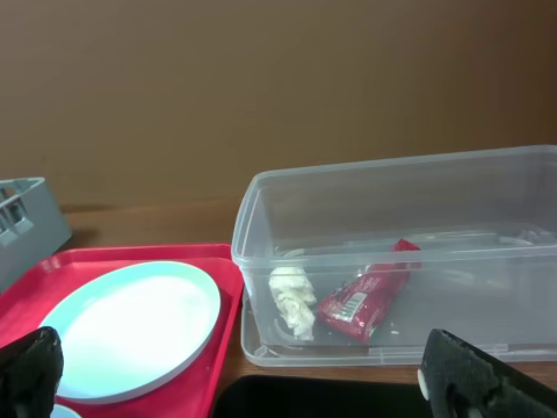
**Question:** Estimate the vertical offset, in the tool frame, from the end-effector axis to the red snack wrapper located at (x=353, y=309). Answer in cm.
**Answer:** down by 11.9

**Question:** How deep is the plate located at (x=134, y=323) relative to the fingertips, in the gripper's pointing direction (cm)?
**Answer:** 22.8

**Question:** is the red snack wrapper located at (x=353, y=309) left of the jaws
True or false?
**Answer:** False

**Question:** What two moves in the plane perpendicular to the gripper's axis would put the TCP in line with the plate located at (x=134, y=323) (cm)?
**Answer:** left by 11.2 / down by 19.6

